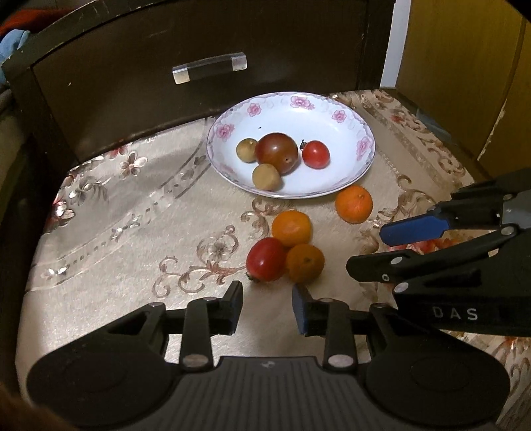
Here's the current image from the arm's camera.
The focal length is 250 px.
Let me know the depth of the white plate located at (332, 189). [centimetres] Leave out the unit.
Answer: 20.6
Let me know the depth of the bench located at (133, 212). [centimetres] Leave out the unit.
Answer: 24.1
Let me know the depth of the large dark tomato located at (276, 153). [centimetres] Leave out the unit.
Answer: 22.5
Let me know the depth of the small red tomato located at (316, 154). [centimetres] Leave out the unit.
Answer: 23.8
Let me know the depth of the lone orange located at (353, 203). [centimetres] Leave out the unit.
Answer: 20.6
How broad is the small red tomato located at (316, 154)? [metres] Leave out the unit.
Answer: 0.030
